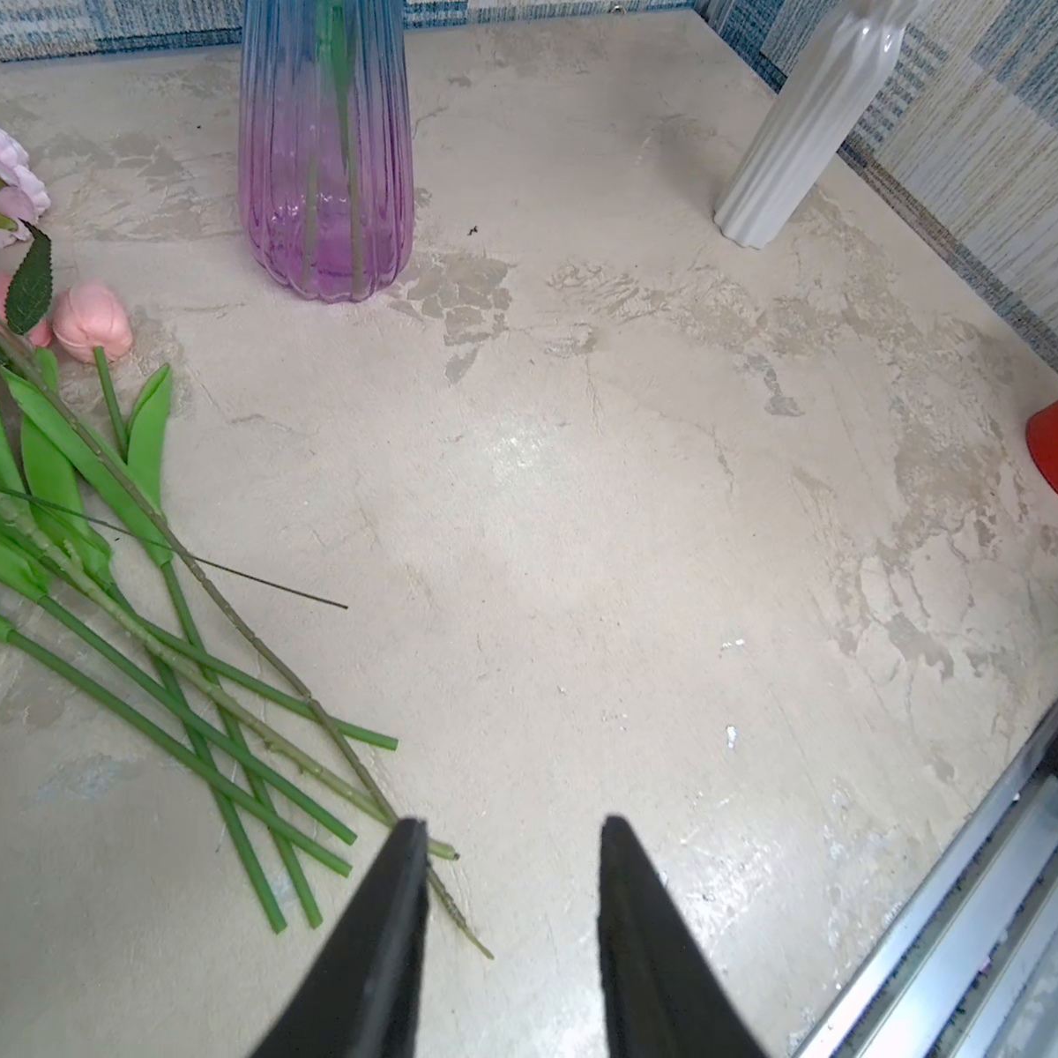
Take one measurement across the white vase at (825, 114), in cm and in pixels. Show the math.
Real size ≈ 5.7 cm
Edges: (782, 89), (850, 130)
Size in the image = √((850 - 782)² + (130 - 89)²) = 79 px
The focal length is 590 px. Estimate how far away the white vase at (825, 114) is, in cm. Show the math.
Distance = focal length × real size / size in the image = 590 × 5.7 / 79 = 42.6 cm
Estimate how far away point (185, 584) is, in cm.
28.9
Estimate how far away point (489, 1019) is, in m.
0.241
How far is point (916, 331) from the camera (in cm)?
53.0
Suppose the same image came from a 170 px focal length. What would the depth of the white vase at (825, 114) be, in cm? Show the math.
Distance = focal length × real size / size in the image = 170 × 5.7 / 79 = 12.3 cm
